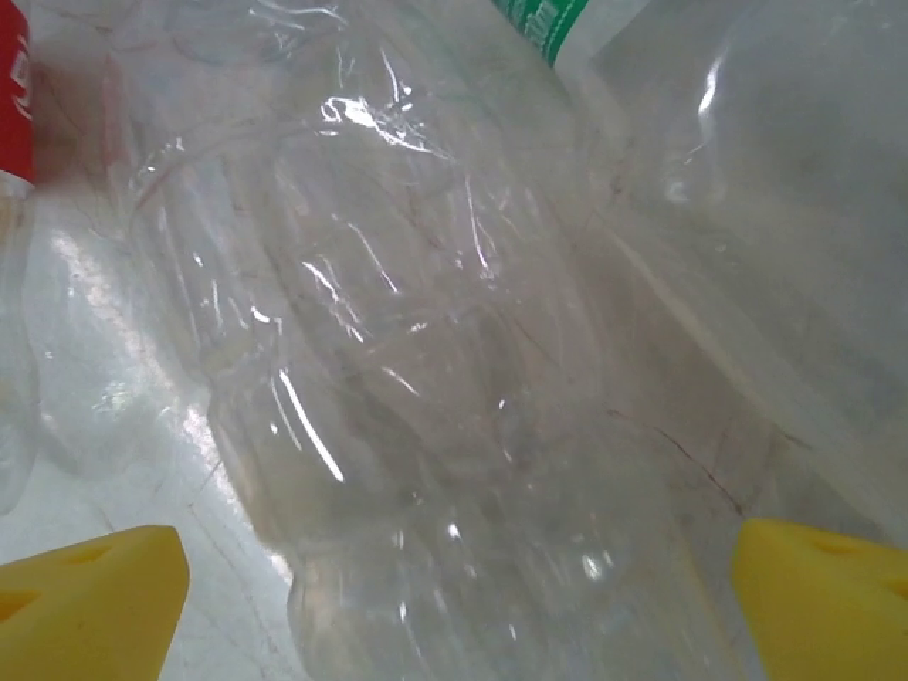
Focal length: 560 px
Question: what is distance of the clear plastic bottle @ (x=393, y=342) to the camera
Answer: Approximately 4.8 inches.

